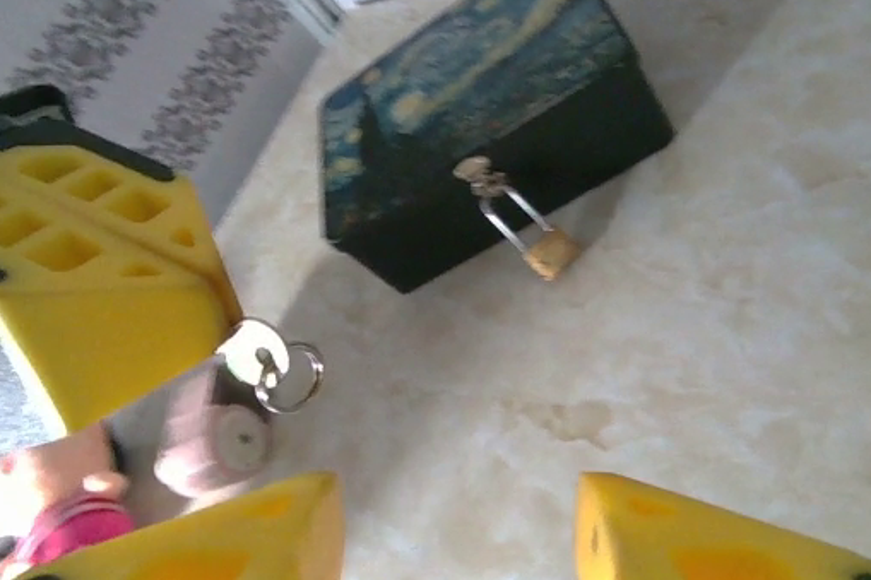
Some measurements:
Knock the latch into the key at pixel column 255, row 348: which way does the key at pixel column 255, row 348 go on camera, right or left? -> Left.
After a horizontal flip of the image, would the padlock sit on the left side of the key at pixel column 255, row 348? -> Yes.
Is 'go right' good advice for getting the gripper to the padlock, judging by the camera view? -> Yes.
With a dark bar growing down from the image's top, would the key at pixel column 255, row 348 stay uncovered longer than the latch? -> Yes.
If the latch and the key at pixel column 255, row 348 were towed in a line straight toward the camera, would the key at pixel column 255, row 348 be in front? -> Yes.
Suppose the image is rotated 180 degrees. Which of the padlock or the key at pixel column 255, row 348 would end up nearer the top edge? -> The key.
